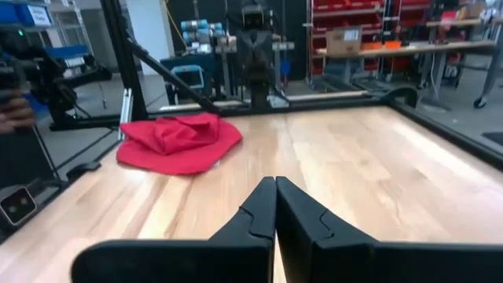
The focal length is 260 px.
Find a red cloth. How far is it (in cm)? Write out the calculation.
Location: (175, 145)
Endpoints: (117, 152), (241, 139)
Size in pixels = √((241 - 117)² + (152 - 139)²) = 125 px
Physical size ≈ 26.3 cm
Depth = focal length × physical size / size in pixels = 260 × 26.3 / 125 = 54.7 cm
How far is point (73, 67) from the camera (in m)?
0.730
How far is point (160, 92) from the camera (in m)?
3.330
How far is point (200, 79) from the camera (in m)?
2.390
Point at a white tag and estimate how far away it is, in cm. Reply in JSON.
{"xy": [351, 34], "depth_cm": 236.5}
